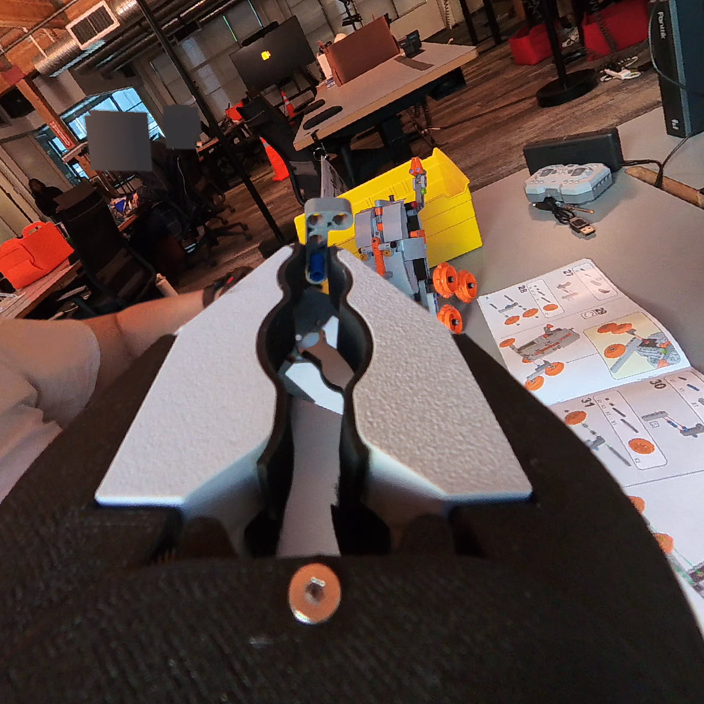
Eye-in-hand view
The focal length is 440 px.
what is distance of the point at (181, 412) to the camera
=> Looks like 7.8 centimeters.
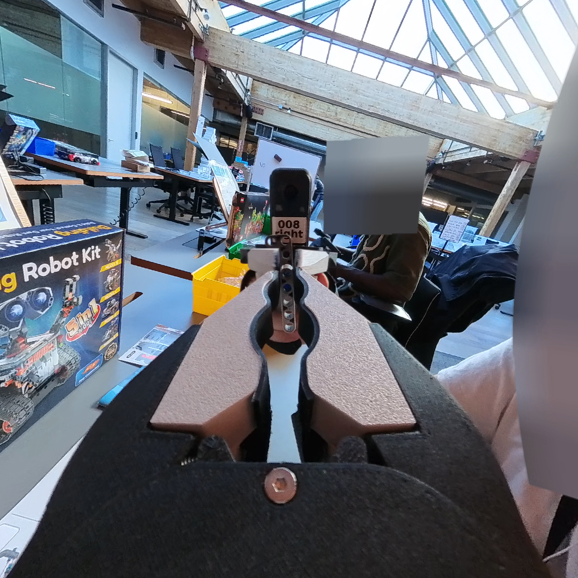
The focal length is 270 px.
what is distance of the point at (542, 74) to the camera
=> Looks like 495.0 centimeters.
